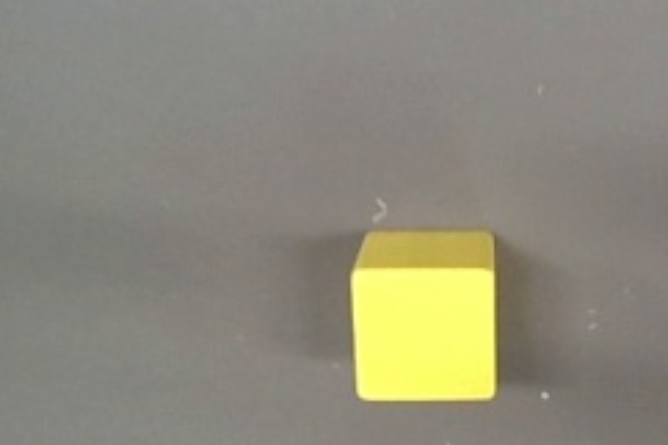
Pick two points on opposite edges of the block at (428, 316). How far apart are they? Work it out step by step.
Real span ≈ 5.1 cm
Opposite edges: (351, 316), (498, 316)
Apparent span = 498 − 351 = 147 px
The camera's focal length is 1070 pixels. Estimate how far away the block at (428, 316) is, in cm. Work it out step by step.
Distance = focal length × real span ÷ apparent span = 1070 × 5.1 ÷ 147 = 37.1 cm
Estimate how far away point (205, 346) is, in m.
0.436
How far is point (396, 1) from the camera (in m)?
0.397
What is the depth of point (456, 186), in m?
0.415
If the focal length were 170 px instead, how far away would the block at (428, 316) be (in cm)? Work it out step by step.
Distance = focal length × real span ÷ apparent span = 170 × 5.1 ÷ 147 = 5.9 cm
